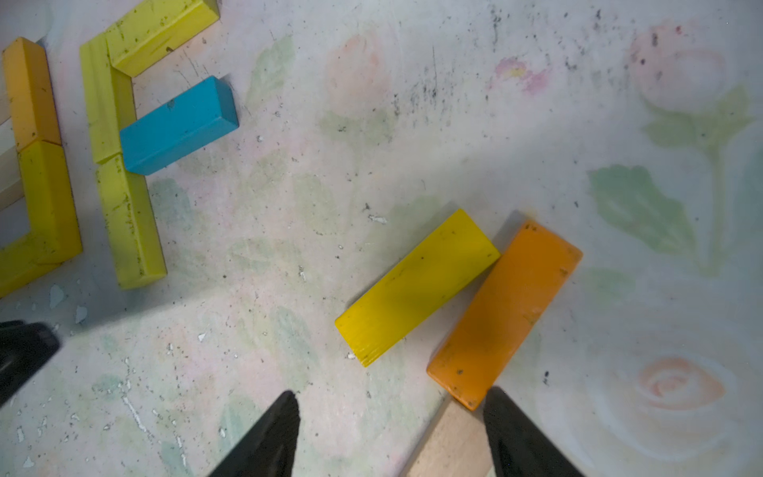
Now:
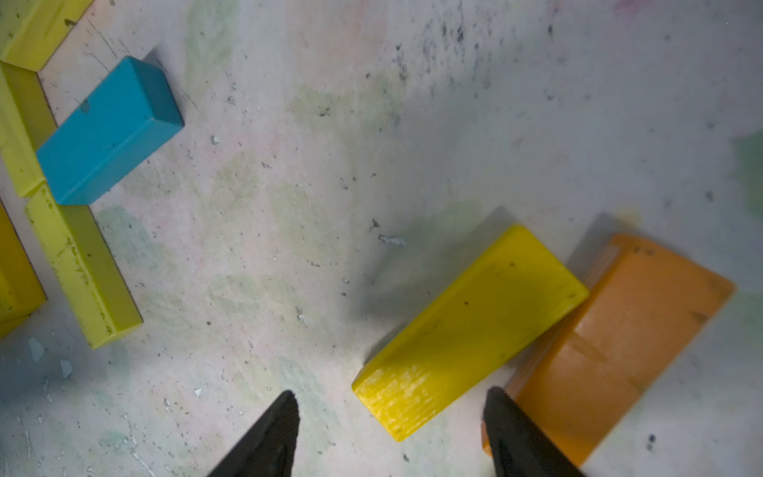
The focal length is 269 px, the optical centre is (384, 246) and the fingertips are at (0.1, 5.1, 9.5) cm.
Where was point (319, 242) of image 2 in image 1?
[324, 217]
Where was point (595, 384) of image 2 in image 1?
[503, 319]
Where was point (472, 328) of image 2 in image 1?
[425, 277]
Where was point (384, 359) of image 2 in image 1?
[360, 303]
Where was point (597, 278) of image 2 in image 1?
[506, 248]
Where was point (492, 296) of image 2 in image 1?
[439, 253]
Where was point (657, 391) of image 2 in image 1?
[547, 334]
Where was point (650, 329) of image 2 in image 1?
[536, 280]
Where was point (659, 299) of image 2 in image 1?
[540, 259]
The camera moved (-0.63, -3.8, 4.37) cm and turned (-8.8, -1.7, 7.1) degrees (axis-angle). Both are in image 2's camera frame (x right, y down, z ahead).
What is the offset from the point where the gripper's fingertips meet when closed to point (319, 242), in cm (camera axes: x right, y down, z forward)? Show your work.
Same point in image 1: (324, 217)
Lens distortion: small
With the camera's turn undone = (324, 217) rotated by (8.8, 1.7, -7.1) degrees = (325, 182)
Shift in y = 182 - 242 = -60 px
Pixels from centre = 182 - 246 = -64 px
Depth = (focal length * move down - pixels from centre * move ahead) / shift = (269 * (-3.8) - (-64) * 4.37) / (-60) = (-1022.2 - (-279.68)) / (-60) = -742.52 / (-60) = 12.4 cm
Right of the camera = (x - centre x) * depth / focal length = (319 - 384) * 12.4 / 269 = -3.0 cm
Down from the camera = (y - centre y) * depth / focal length = (242 - 246) * 12.4 / 269 = -0.2 cm
From the fingertips = (right, down, depth) - fingertips = (-3.0, -0.2, 12.4) - (0.1, 5.1, 9.5) = (-3.1, -5.3, 2.9) cm
Is that point where the fingertips would close? no
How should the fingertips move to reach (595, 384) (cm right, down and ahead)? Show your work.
Same point in image 1: (503, 319)
Lens distortion: small
With the camera's turn undone = (503, 319) rotated by (8.8, 1.7, -7.1) degrees = (515, 261)
Shift in y = 261 - 384 = -123 px
Pixels from centre = 261 - 246 = 15 px
Depth = (focal length * move down - pixels from centre * move ahead) / shift = (269 * (-3.8) - 15 * 4.37) / (-123) = (-1022.2 - 65.55) / (-123) = -1087.75 / (-123) = 8.8 cm
Right of the camera: about 7.0 cm
Down from the camera: about 4.2 cm
From the fingertips = (right, down, depth) - fingertips = (7.0, 4.2, 8.8) - (0.1, 5.1, 9.5) = (6.9, -0.9, -0.7) cm
Is that point where the fingertips would close? no
